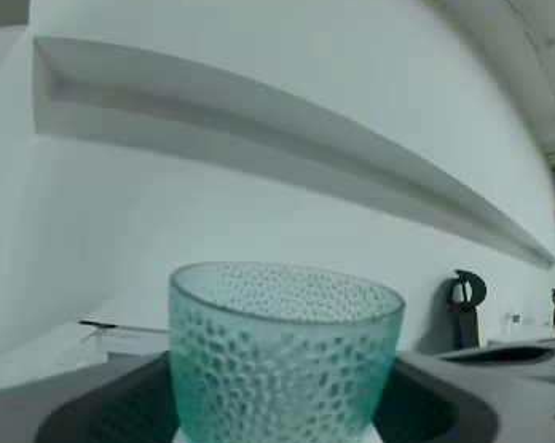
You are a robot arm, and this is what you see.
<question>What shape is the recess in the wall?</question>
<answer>Long and narrow, appearing curved</answer>
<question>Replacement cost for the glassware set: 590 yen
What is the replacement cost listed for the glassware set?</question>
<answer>590 yen</answer>
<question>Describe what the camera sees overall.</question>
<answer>A translucent teal cup with a dimpled surface is close to the camera at the bottom of the view, with dark gripper parts on either side of it. Behind it is a plain white wall with a long recessed niche, and a black object stands near the wall on the right. White surfaces are partly visible at the lower left.</answer>
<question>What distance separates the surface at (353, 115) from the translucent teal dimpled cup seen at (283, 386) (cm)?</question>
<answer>62.5</answer>
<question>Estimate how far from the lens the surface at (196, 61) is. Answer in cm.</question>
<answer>41.5</answer>
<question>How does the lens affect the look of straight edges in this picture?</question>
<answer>They look bent, with wide-angle distortion</answer>
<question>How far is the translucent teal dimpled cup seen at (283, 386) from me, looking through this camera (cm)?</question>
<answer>4.8</answer>
